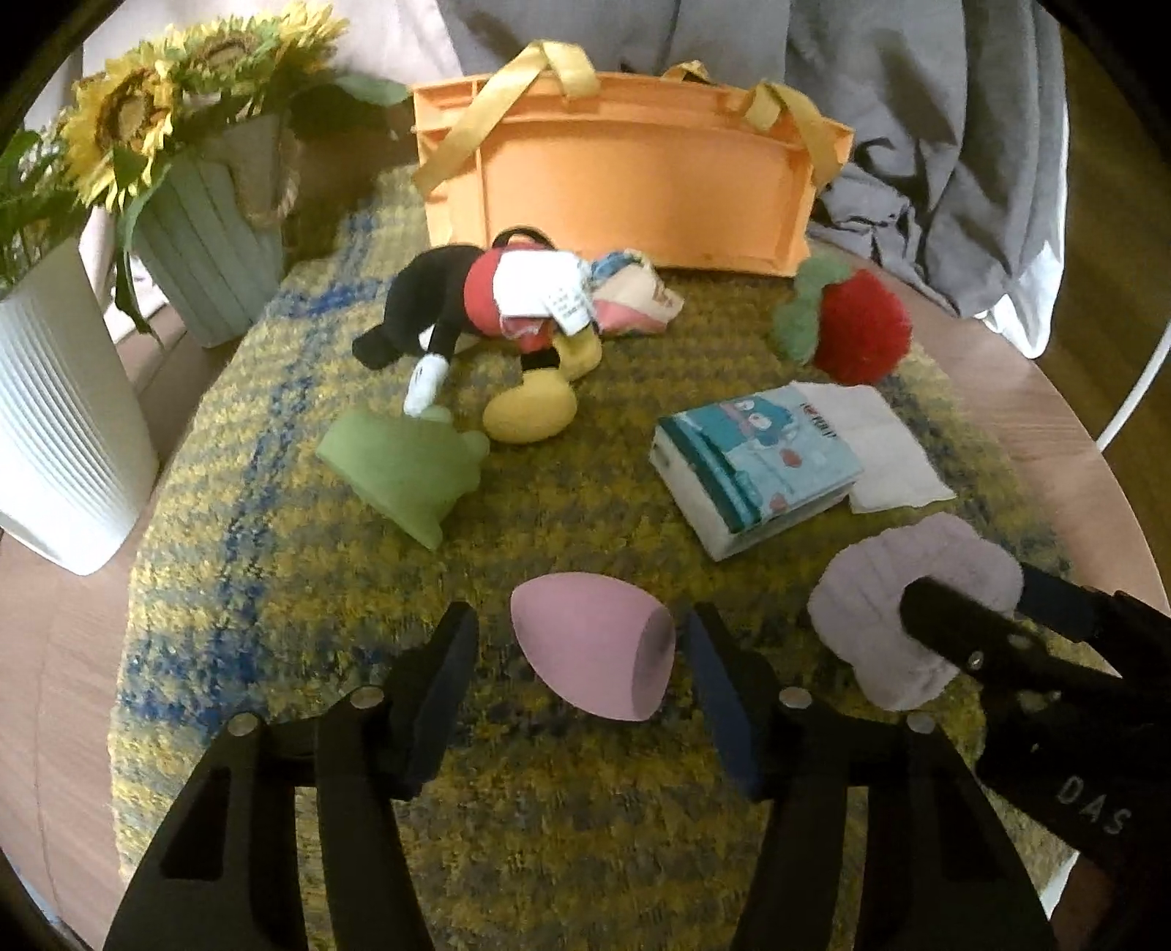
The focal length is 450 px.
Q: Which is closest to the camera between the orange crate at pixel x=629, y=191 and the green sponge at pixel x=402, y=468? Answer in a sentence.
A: Between the orange crate at pixel x=629, y=191 and the green sponge at pixel x=402, y=468, the one closer to the camera is the green sponge.
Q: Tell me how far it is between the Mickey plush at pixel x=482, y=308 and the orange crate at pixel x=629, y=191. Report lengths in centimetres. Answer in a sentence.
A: The distance separating the Mickey plush at pixel x=482, y=308 and the orange crate at pixel x=629, y=191 is roughly 16.1cm.
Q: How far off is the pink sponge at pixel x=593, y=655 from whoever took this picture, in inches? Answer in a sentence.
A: The camera sees the pink sponge at pixel x=593, y=655 at a depth of 4.3in.
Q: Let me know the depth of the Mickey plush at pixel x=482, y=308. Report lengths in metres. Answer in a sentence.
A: The camera sees the Mickey plush at pixel x=482, y=308 at a depth of 0.159m.
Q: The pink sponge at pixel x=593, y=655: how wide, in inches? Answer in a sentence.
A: The span of the pink sponge at pixel x=593, y=655 from edge to edge is 1.8in.
